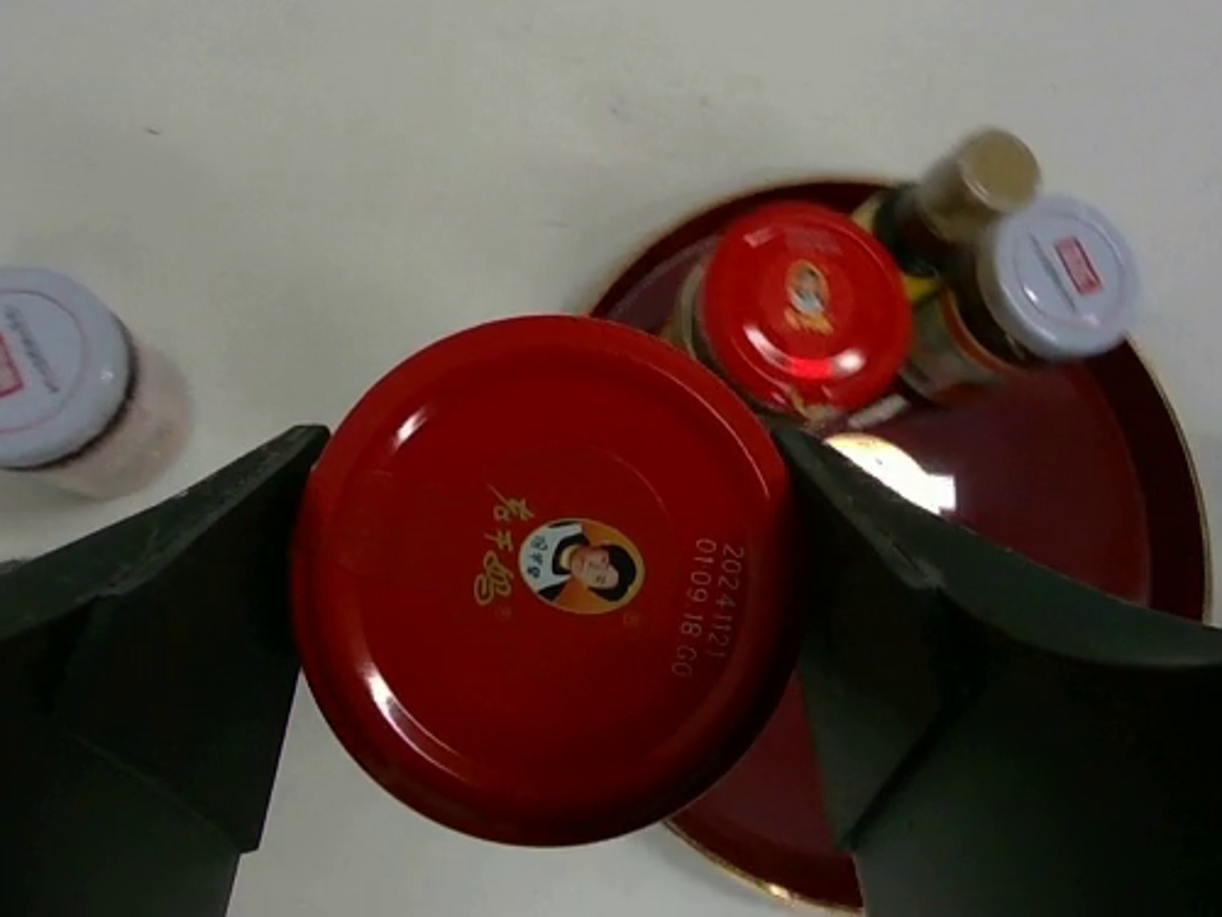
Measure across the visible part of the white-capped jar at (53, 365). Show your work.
True size ≈ 5.9 cm
Endpoints: (19, 469), (81, 284)
Apparent size = sqrt((81 - 19)^2 + (469 - 284)^2) = 195 px
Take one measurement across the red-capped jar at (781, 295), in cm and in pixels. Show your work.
True size ≈ 6.7 cm
Endpoints: (716, 245), (891, 381)
Apparent size = sqrt((891 - 716)^2 + (381 - 245)^2) = 222 px
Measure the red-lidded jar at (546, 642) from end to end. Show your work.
True size ≈ 6.5 cm
Endpoints: (546, 316), (546, 844)
Apparent size = 844 - 316 = 528 px
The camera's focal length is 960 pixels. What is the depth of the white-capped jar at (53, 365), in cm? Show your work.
Depth = focal length * true size / apparent size = 960 * 5.9 / 195 = 29.0 cm
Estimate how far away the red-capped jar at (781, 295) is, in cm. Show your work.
Depth = focal length * true size / apparent size = 960 * 6.7 / 222 = 29.0 cm
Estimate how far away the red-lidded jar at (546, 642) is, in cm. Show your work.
Depth = focal length * true size / apparent size = 960 * 6.5 / 528 = 11.8 cm
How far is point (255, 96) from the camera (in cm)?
42.2
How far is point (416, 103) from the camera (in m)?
0.434
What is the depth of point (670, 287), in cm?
42.5
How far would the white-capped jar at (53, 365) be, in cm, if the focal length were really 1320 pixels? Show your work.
Depth = focal length * true size / apparent size = 1320 * 5.9 / 195 = 39.9 cm
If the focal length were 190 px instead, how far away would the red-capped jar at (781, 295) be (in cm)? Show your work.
Depth = focal length * true size / apparent size = 190 * 6.7 / 222 = 5.7 cm
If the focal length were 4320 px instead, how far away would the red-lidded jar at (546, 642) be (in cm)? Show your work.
Depth = focal length * true size / apparent size = 4320 * 6.5 / 528 = 53.2 cm
